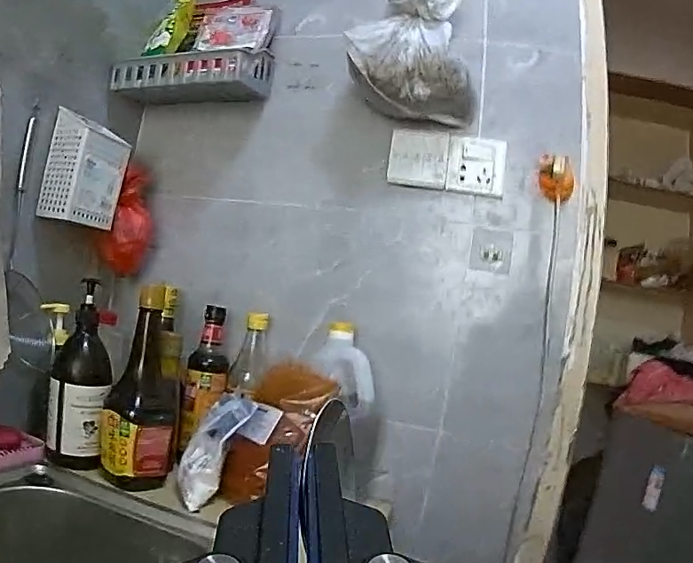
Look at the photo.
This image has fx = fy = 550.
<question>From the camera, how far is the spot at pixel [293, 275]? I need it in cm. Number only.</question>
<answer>81.9</answer>
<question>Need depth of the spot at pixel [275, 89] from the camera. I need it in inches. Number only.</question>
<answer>33.7</answer>
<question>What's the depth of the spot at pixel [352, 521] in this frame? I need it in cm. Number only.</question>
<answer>9.4</answer>
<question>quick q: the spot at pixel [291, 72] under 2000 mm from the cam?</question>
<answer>Yes</answer>
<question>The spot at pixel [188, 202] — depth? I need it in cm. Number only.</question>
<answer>87.5</answer>
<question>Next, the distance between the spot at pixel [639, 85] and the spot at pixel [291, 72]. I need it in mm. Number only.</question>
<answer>1695</answer>
